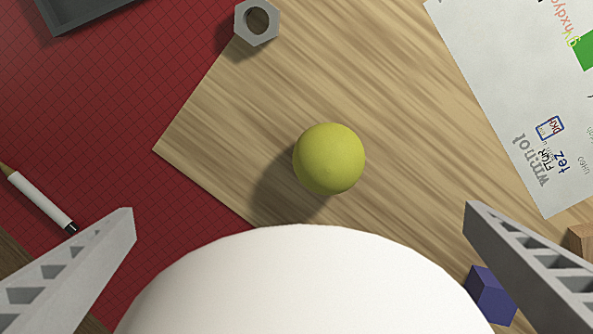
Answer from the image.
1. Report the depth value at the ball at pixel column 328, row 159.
12.3 inches, roughly.
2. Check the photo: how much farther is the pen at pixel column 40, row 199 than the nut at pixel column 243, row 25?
Around 2.6 inches, I think.
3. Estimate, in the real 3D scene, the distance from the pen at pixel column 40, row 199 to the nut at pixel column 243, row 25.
Estimated: 9.6 inches.
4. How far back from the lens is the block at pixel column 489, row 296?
Looks like 14.3 inches.
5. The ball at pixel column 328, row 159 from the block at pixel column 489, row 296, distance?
7.3 inches
